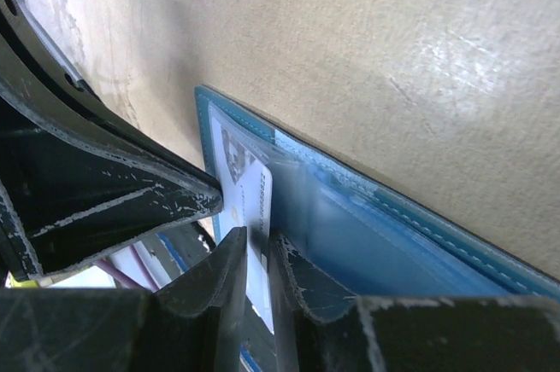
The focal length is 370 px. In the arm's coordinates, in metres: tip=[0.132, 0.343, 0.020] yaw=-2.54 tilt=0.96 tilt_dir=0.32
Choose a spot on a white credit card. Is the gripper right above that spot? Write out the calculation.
White credit card: pixel (242, 171)
Where the gripper would land: (261, 235)
Gap right in the picture ~ -0.015 m
Gap up in the picture ~ 0.022 m
Picture right, in the arm's axes = (cos(yaw), sin(yaw)) = (cos(-2.54), sin(-2.54)) = (-0.824, -0.566)
Picture up, in the arm's axes = (-sin(yaw), cos(yaw)) = (0.566, -0.824)
Move = gap right * picture right + gap up * picture up = -0.015 * (-0.824, -0.566) + 0.022 * (0.566, -0.824) = (0.025, -0.010) m
Target = tip + move = (0.132, 0.343) + (0.025, -0.010) = (0.157, 0.333) m
Length of the move = sqrt(0.025**2 + (-0.010)**2) = 0.027 m
Lined up (within 0.02 m)? 0.027 >= 0.02, so no
